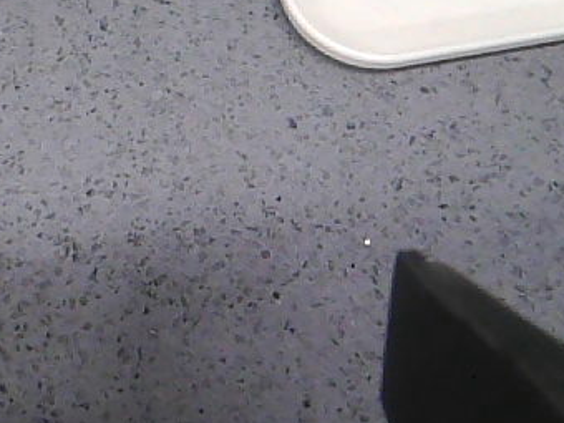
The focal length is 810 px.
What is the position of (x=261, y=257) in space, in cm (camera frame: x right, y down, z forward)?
(-0.7, 1.5, 26.1)

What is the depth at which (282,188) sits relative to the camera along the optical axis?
10.61 inches

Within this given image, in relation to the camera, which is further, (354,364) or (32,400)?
(354,364)

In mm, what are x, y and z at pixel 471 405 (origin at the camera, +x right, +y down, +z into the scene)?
(21, 21, 98)

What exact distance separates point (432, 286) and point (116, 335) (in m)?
0.155

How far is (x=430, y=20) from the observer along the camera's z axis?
0.983 ft

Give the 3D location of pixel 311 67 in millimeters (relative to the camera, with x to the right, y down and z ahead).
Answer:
(10, -51, 285)

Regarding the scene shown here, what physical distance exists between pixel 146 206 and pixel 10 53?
72mm

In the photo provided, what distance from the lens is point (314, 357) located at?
254 millimetres

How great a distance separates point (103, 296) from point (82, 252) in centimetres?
1.5

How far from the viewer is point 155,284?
251 mm

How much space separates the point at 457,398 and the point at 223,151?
0.178m

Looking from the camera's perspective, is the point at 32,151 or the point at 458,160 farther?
the point at 458,160

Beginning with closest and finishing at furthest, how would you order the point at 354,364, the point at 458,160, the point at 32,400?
the point at 32,400 → the point at 354,364 → the point at 458,160

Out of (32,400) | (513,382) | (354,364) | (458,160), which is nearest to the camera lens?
(513,382)

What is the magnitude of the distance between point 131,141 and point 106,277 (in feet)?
0.151

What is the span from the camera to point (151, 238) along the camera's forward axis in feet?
0.838

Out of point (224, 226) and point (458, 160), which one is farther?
point (458, 160)

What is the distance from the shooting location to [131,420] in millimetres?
238

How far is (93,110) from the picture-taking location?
265 millimetres

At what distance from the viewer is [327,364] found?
0.834 ft

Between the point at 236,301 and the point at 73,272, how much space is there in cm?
5.1

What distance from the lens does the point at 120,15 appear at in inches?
10.96
